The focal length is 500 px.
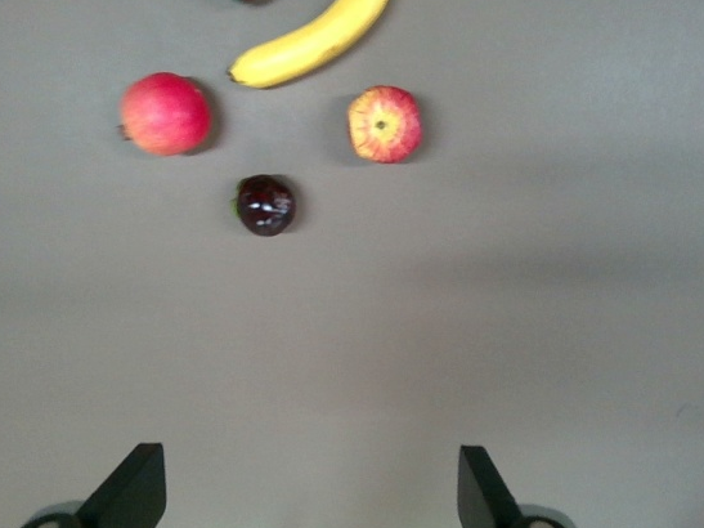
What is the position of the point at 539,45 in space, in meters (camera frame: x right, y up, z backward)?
(0.178, 0.206, -0.480)

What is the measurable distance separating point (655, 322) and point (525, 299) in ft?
0.472

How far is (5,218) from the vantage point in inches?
21.71

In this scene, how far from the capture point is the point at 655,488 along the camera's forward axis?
0.598 m

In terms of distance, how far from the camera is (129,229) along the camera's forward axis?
548 mm

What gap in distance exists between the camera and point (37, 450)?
633mm

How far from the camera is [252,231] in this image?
494 mm

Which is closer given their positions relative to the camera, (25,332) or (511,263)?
(511,263)

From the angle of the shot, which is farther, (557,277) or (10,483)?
(10,483)

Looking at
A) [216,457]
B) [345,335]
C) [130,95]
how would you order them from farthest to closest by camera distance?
[216,457] > [345,335] > [130,95]

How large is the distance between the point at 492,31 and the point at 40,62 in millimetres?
451

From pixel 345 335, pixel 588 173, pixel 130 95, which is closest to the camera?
pixel 130 95

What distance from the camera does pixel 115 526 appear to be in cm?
11.5

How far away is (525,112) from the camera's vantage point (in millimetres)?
495

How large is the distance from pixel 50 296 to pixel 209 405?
0.738 ft

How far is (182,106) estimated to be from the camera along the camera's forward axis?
455mm

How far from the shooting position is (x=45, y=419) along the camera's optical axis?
2.032 feet

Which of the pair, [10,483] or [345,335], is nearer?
[345,335]

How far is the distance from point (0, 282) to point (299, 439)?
40.0 cm

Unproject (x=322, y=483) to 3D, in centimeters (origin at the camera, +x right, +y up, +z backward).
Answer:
(-3.8, -27.9, -62.2)

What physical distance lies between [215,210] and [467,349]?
0.319 m

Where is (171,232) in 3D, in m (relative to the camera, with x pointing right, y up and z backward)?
(-0.199, 0.035, -0.547)

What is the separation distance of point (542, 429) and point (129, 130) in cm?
55.2
